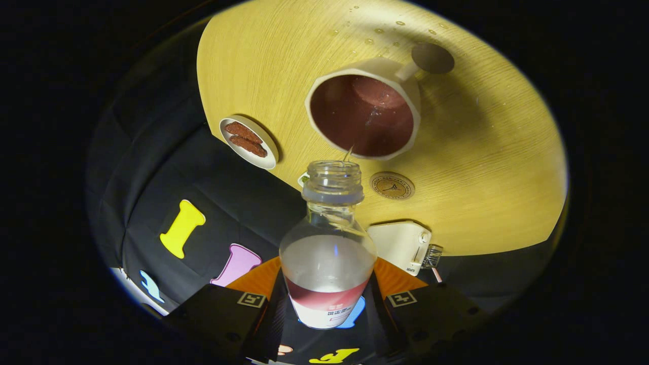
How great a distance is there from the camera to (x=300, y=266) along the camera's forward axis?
8.3cm

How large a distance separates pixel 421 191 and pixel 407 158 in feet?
0.353

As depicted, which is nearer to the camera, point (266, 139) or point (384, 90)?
point (384, 90)

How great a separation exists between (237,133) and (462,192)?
54.2 centimetres

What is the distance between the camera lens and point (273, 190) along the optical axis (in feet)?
2.235

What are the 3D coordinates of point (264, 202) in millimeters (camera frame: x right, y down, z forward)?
(-267, 64, 657)

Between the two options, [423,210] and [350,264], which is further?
[423,210]

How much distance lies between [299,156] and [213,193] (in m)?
0.493

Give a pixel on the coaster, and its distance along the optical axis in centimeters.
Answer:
(392,186), 33.4 centimeters

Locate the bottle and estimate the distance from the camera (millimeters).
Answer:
[328, 253], 83 millimeters

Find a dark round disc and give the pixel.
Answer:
[432, 57]

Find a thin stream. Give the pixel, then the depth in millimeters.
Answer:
(349, 151), 143 millimeters

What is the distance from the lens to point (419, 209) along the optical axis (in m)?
0.370

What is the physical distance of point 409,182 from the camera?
0.296 m

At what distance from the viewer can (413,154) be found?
23.1 cm

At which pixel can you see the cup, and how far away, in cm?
[365, 114], 16.8 cm

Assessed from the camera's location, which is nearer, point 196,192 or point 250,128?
point 250,128

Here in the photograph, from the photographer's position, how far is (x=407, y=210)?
400mm

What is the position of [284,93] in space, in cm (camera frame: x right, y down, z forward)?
(-7.1, -17.6, 21.7)

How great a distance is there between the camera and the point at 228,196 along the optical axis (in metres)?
0.619

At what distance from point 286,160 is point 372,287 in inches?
16.38

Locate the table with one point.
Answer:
(507, 167)

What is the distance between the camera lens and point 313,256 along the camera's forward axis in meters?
0.083
